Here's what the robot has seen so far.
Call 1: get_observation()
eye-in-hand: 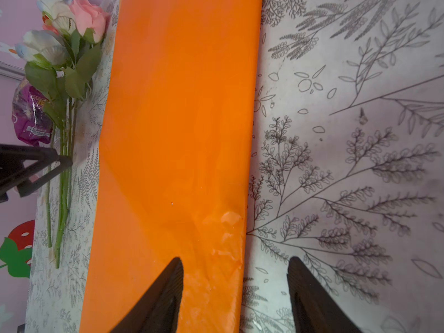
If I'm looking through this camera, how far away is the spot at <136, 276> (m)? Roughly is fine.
The depth is 0.22 metres.
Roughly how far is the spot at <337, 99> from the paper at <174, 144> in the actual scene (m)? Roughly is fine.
It comes to 0.15 metres.
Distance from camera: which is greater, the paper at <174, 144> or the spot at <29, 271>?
The spot at <29, 271> is the farther one.
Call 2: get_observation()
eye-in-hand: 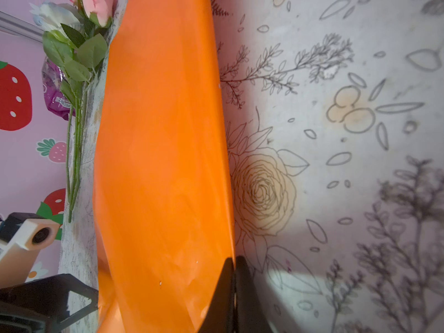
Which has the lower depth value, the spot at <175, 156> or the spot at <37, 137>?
The spot at <175, 156> is closer to the camera.
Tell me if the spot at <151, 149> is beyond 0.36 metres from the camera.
no
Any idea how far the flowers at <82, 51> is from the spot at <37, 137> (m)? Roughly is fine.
I'd say 0.44 metres.
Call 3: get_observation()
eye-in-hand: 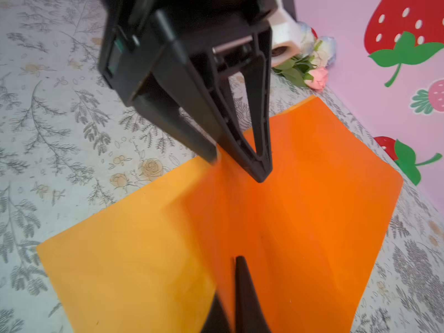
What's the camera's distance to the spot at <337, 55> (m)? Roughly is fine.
Depth: 0.51 metres.
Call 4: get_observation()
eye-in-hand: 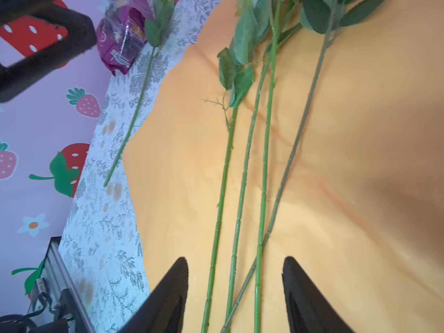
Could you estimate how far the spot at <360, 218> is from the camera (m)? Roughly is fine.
The camera is 0.15 metres from the spot at <360, 218>.
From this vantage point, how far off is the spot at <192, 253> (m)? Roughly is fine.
Approximately 0.26 metres.
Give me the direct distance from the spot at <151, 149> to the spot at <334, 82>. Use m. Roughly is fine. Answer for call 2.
They're about 0.12 metres apart.
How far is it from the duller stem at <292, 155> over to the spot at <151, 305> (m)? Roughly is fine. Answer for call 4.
Just about 0.17 metres.
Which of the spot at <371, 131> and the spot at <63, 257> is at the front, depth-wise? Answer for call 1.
The spot at <371, 131>.
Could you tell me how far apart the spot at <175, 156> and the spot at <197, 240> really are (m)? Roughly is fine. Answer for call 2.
It comes to 0.05 metres.
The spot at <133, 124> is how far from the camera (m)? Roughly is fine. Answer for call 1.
Maybe 0.25 metres.
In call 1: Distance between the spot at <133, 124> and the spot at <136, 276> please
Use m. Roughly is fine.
Estimated: 0.17 metres.
